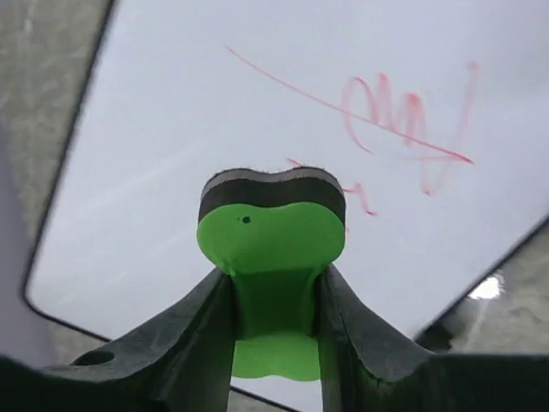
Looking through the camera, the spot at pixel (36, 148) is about 69.6 cm away.
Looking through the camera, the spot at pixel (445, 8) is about 23.8 cm away.
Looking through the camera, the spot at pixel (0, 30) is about 68.7 cm away.
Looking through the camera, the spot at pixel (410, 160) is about 28.6 cm away.
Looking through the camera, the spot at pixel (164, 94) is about 27.8 cm away.
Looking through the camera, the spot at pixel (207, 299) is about 10.8 cm away.
